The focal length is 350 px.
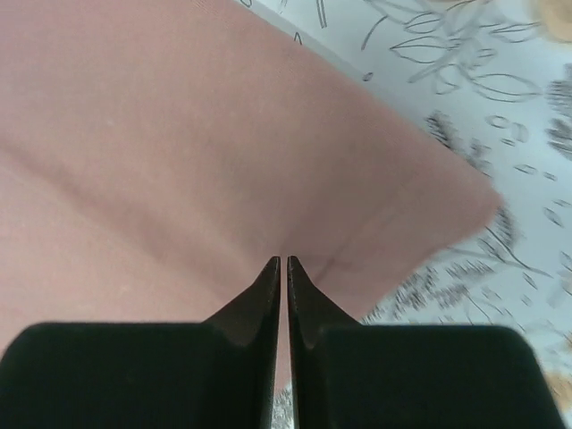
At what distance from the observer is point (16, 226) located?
0.627ft

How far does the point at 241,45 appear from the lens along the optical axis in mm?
124

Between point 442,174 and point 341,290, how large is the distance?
2.77 inches

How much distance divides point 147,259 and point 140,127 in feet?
0.235

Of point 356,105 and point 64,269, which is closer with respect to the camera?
point 356,105

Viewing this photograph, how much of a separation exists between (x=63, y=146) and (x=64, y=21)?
0.174 ft

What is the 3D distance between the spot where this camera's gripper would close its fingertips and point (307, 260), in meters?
0.019

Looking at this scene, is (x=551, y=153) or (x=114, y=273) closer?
(x=551, y=153)

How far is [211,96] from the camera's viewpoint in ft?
0.443

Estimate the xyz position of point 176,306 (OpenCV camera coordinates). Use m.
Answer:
(-0.062, 0.049, 0.197)

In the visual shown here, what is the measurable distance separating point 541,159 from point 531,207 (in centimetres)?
1.9

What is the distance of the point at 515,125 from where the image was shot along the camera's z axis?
0.120m

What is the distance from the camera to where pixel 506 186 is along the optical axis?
131 mm

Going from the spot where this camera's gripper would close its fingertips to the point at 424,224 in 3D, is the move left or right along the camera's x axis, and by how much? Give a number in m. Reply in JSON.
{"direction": "right", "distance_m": 0.060}

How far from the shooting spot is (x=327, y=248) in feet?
0.529

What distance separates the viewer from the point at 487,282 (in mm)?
152

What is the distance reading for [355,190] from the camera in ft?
0.481

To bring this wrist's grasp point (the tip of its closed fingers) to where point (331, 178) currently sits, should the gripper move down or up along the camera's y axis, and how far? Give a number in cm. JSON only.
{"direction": "up", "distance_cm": 3.6}

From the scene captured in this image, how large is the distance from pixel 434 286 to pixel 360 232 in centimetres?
4.2

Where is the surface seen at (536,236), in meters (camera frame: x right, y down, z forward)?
(0.099, 0.007, 0.138)

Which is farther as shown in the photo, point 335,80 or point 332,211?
point 332,211

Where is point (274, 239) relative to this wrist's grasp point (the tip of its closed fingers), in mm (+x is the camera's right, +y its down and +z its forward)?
(-4, -10, 12)

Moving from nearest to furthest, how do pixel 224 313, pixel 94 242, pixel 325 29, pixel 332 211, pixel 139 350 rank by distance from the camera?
pixel 139 350 → pixel 224 313 → pixel 325 29 → pixel 332 211 → pixel 94 242

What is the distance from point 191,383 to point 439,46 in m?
0.124

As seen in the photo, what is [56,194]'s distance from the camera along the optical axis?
175mm

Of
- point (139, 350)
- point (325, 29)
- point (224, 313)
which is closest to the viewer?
point (139, 350)

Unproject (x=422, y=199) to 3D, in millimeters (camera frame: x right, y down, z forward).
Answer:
(56, -8, 144)
